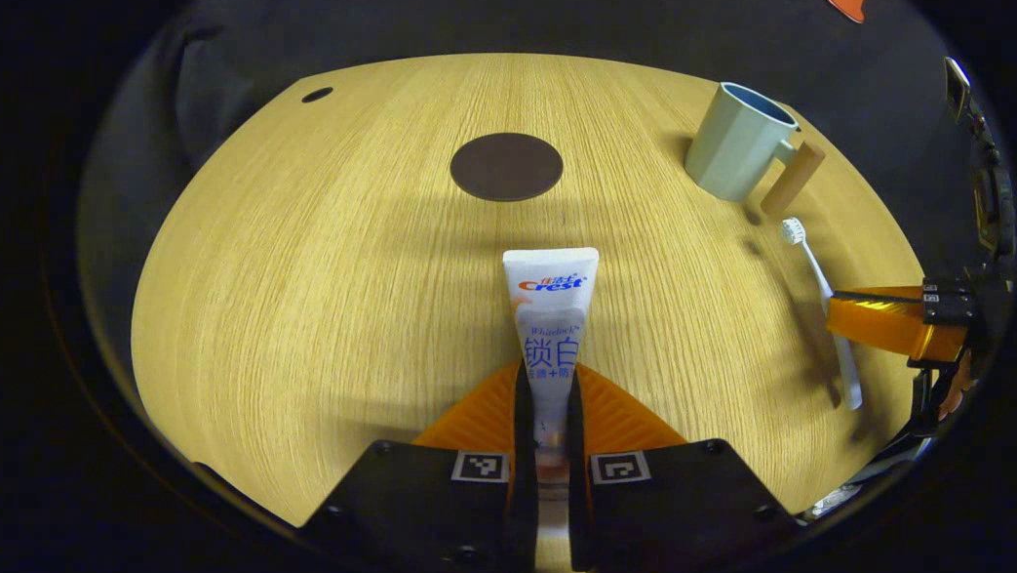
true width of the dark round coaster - 9.5 centimeters
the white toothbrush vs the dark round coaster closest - the white toothbrush
